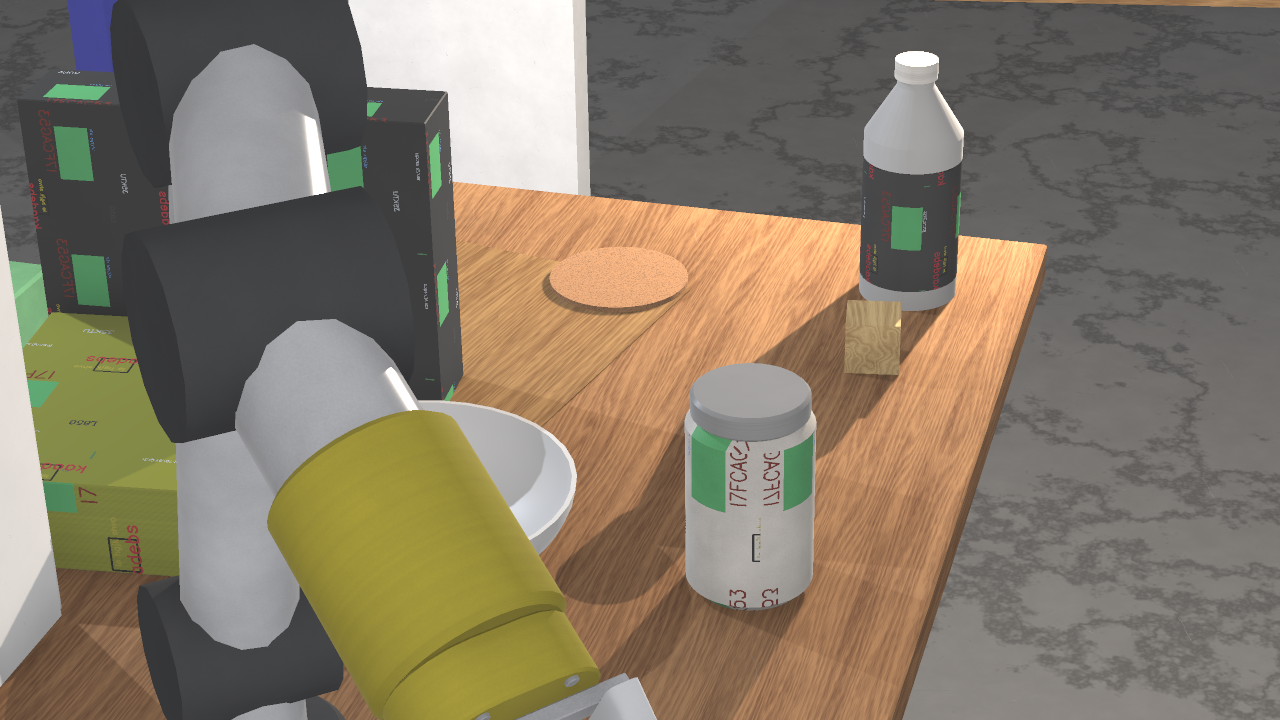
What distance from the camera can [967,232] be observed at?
3.623m

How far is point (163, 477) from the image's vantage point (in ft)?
4.582

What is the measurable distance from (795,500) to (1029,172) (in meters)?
2.559

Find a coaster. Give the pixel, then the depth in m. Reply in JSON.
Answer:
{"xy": [618, 279], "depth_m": 1.746}

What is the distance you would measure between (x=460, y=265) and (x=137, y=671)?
20.91 inches

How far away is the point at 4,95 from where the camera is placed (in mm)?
4176

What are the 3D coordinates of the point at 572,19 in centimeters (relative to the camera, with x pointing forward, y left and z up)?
(299.1, 8.4, 42.4)

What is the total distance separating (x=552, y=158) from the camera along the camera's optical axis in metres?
3.089

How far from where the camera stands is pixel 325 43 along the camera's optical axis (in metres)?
0.933

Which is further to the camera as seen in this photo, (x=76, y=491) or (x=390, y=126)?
(x=390, y=126)

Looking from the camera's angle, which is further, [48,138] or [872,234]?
[872,234]

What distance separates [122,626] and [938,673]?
1411 mm

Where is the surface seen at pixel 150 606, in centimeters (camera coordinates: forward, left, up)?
(116.4, 23.7, -12.0)

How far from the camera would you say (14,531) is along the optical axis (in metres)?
1.315

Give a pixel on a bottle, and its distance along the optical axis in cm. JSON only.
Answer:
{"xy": [911, 191], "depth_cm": 166.2}

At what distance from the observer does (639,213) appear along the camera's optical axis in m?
1.860

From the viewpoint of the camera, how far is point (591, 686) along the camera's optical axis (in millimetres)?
787

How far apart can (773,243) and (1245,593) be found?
1169 millimetres

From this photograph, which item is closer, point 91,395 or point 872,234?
point 91,395
